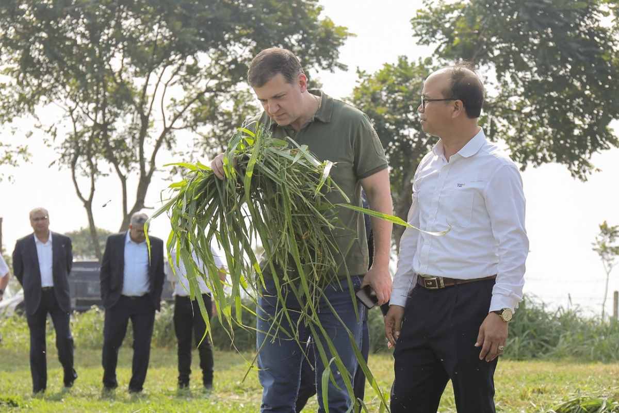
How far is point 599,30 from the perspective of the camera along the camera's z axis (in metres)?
14.2

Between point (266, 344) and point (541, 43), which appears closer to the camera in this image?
point (266, 344)

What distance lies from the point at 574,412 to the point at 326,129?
2.89m

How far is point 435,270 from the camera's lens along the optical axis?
328 centimetres

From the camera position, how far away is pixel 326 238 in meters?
3.22

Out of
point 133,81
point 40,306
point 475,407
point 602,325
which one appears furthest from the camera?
point 133,81

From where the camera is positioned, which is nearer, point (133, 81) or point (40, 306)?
point (40, 306)

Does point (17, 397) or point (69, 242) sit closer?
point (17, 397)

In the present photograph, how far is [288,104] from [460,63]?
0.83m

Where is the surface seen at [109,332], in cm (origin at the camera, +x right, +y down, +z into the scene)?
(-236, 149, 898)

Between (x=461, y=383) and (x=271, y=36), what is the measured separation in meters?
12.8

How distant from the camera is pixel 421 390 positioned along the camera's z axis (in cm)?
335

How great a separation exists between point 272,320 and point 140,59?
1250cm

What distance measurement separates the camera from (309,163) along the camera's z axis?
10.4ft

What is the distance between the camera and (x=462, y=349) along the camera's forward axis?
316 cm

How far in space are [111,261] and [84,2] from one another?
709cm

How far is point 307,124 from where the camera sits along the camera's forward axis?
11.5 ft

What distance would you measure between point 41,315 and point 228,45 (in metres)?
8.06

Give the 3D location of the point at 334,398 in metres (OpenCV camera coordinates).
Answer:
(0.11, 0.85, 3.36)

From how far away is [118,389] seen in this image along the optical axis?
9.20 metres

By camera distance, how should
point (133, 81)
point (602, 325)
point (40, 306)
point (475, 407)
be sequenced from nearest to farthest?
point (475, 407), point (40, 306), point (602, 325), point (133, 81)

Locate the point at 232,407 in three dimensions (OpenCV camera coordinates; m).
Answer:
(-0.70, 1.83, 6.93)

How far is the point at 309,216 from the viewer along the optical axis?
3123mm
